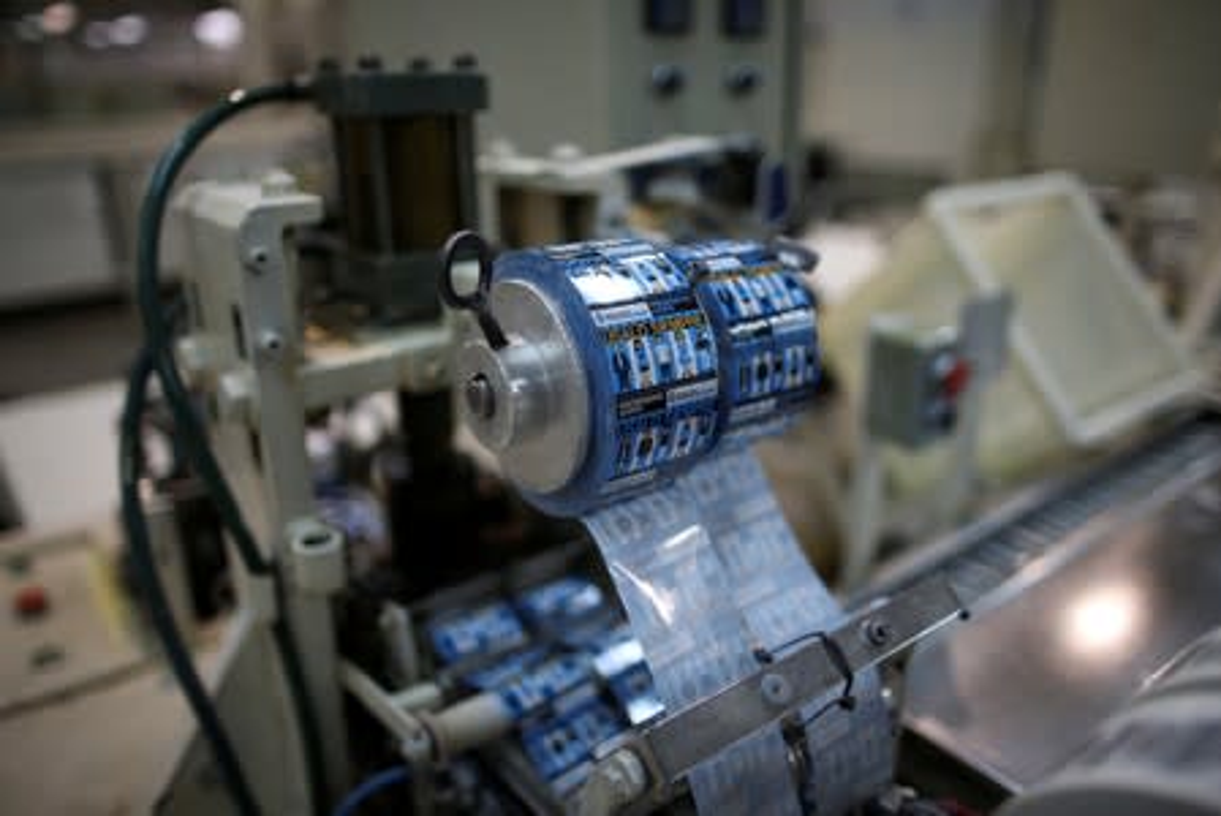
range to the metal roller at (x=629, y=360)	74.6 centimeters
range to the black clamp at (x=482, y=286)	78.5 centimeters
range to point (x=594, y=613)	110.5 centimeters
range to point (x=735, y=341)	80.6 centimeters
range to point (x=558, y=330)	75.0 centimeters
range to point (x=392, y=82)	98.0 centimeters
